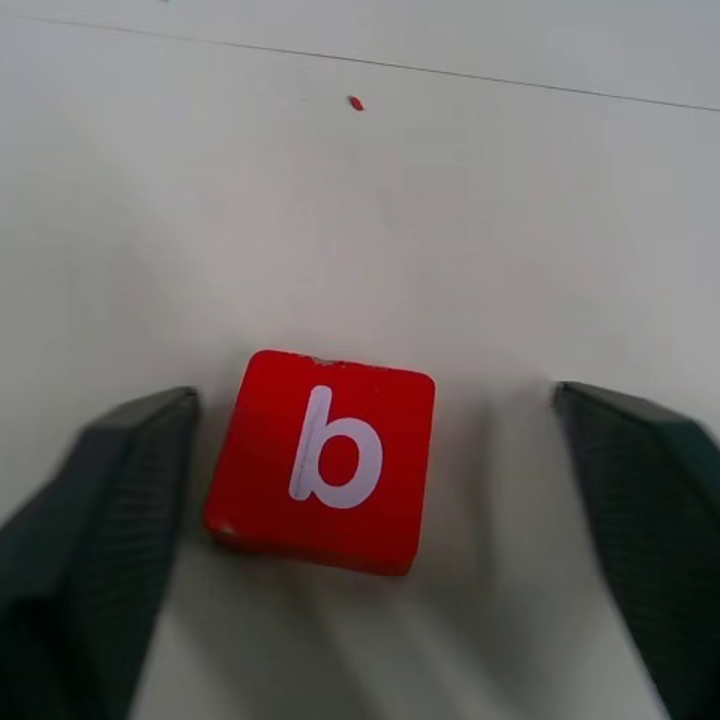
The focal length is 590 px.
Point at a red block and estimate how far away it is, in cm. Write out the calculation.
Position in the image: (321, 465)
Edges: (224, 446), (424, 477)
Apparent span = √((424 − 224)² + (477 − 446)²) = 202 px
Physical span ≈ 3.2 cm
Distance from the camera = focal length × physical span ÷ apparent span = 590 × 3.2 ÷ 202 = 9.3 cm
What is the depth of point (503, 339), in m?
0.11
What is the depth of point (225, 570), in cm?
9.7
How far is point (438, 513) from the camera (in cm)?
10.3
